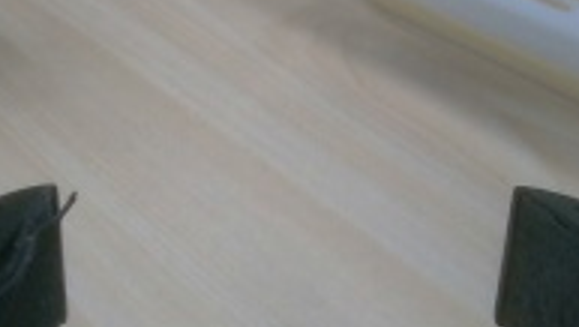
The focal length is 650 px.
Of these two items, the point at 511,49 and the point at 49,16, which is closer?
the point at 511,49

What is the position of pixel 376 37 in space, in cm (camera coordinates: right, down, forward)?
(3.4, -5.1, 26.9)

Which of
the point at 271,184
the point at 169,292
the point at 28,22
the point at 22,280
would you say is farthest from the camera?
the point at 28,22

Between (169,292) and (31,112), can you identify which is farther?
(31,112)

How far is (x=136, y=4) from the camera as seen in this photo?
0.974 feet

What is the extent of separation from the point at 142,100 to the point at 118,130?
1.7 centimetres

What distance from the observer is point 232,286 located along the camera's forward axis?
0.669 ft

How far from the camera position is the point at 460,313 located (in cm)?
19.4

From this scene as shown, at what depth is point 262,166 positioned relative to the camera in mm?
233

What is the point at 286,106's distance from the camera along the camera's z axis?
9.85 inches

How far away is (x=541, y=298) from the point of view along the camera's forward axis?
93mm

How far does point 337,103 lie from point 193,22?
8.0cm

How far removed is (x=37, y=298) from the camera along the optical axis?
3.17 inches

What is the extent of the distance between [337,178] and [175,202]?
57 millimetres

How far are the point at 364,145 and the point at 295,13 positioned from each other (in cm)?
7.9

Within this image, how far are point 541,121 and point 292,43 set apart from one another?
99 mm

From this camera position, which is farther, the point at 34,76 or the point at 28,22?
the point at 28,22

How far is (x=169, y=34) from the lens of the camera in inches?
11.10

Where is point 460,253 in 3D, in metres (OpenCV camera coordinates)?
(0.052, 0.028, 0.206)

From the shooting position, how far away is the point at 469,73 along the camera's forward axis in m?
0.252

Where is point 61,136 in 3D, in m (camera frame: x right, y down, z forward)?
(-0.090, -0.011, 0.249)

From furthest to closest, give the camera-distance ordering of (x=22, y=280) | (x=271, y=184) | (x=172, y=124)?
(x=172, y=124) → (x=271, y=184) → (x=22, y=280)

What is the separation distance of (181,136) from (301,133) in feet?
0.148
